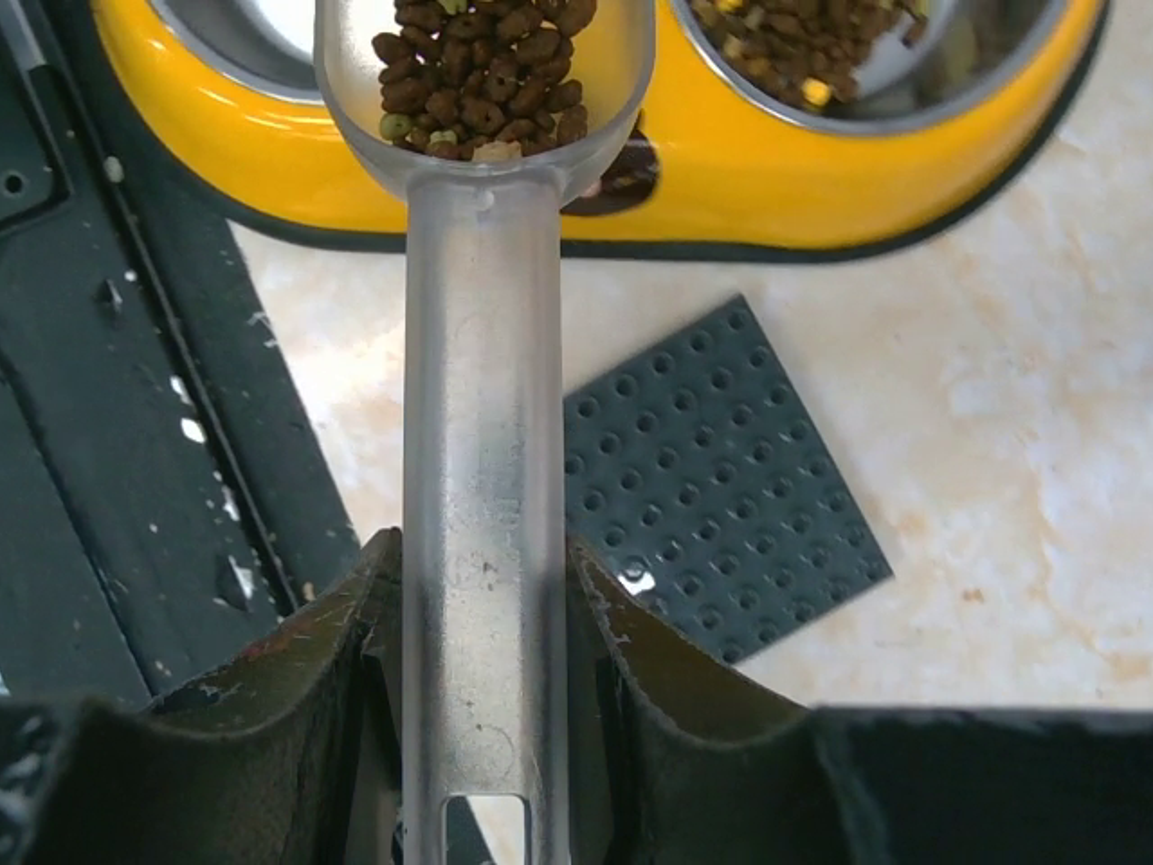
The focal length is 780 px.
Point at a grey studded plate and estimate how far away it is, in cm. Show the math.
Pixel: (723, 476)
Edges: (625, 361), (783, 636)
Size in pixels = sqrt((783 - 625)**2 + (636 - 361)**2) = 317 px
True size ~ 12.6 cm
Distance = focal length * true size / size in pixels = 780 * 12.6 / 317 = 31.0 cm
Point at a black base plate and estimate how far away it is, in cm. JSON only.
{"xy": [101, 361], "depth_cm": 30.0}
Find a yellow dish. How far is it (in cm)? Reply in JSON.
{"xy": [750, 181], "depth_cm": 26.1}
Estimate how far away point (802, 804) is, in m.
0.034
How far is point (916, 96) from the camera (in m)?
0.263
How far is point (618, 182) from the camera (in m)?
0.263
